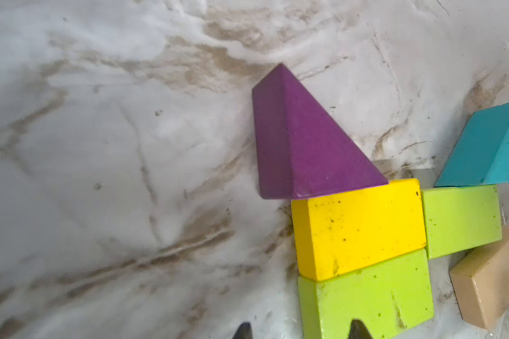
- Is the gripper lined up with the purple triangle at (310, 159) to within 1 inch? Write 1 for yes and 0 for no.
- 0
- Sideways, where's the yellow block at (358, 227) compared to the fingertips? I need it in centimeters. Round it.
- My estimate is 2 centimeters to the right.
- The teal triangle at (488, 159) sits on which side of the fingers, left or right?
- Right!
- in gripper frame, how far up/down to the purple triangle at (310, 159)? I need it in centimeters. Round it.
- You'd move 4 centimeters up.
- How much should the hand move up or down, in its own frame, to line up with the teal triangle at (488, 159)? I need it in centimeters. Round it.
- Shift 2 centimeters up.
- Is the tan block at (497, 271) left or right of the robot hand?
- Pretty sure it's right.
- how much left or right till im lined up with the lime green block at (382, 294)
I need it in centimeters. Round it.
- Estimate: 3 centimeters to the right.
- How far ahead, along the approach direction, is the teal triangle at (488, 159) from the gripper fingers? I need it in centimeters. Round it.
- 7 centimeters ahead.
